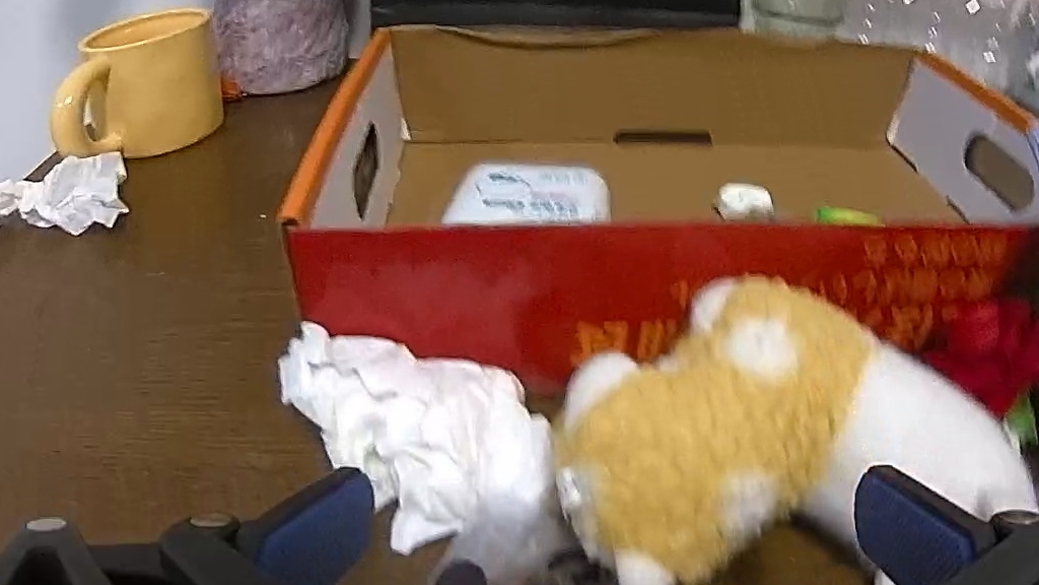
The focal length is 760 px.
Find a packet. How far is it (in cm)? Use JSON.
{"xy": [532, 198], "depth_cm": 28.4}
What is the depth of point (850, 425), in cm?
19.2
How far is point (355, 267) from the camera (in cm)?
21.3
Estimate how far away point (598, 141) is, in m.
0.442
